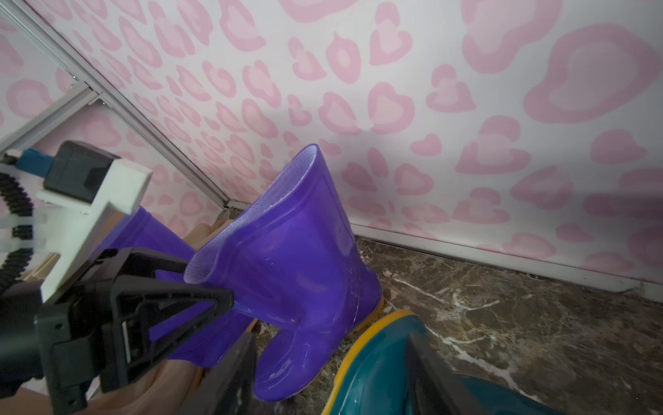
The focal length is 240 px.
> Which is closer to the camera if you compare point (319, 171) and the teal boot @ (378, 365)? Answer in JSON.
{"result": "point (319, 171)"}
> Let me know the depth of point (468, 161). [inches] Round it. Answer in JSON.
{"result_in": 11}
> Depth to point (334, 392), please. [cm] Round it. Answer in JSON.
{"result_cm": 29}
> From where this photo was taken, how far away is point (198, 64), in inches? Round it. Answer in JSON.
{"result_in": 15}
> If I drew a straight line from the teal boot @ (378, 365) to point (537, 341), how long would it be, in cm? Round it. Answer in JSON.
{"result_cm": 20}
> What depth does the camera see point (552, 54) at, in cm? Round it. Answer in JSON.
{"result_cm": 19}
